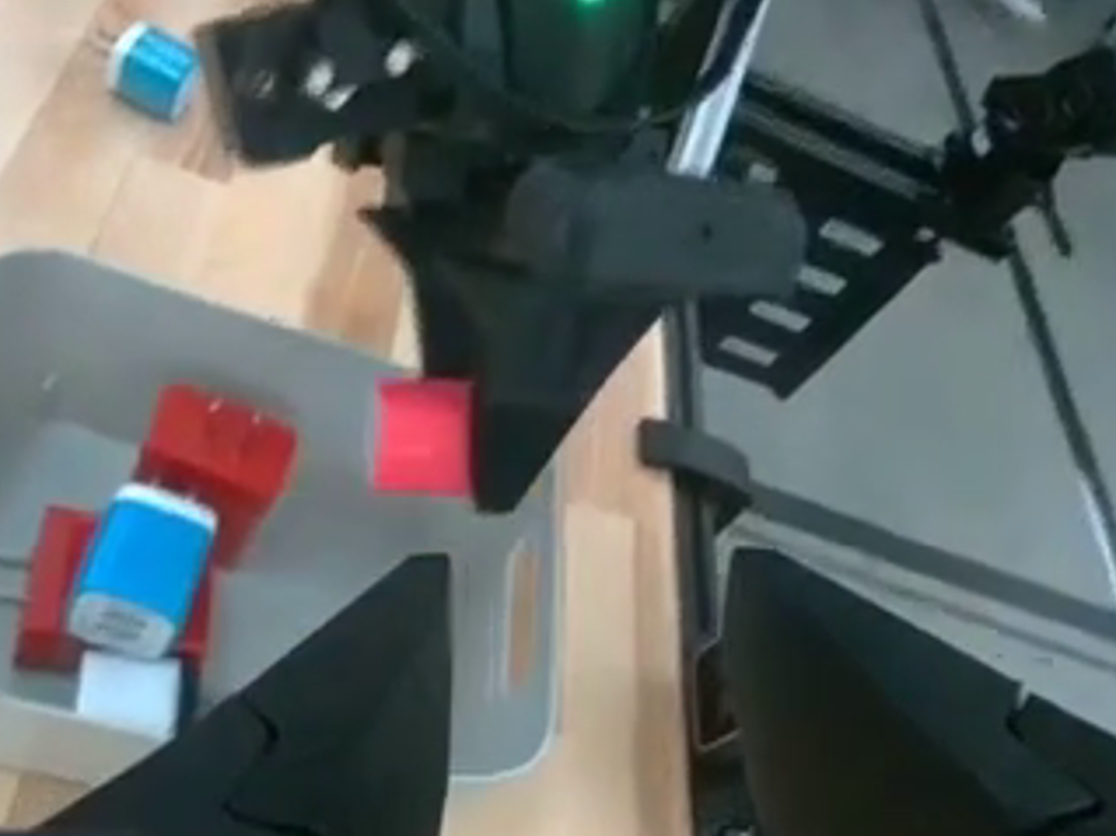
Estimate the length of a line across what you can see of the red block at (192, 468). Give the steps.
Physical span ≈ 4.6 cm
Edge pixels: (141, 445), (274, 506)
Apparent span = √((274 − 141)² + (506 − 445)²) = 146 px
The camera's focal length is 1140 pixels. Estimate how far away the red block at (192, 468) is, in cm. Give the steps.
Depth = focal length × physical span / apparent span = 1140 × 4.6 / 146 = 35.9 cm
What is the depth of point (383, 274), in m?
0.535
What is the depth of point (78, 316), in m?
0.371
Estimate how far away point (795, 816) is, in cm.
8.8
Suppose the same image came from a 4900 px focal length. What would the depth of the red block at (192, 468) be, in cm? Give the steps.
Depth = focal length × physical span / apparent span = 4900 × 4.6 / 146 = 154.4 cm
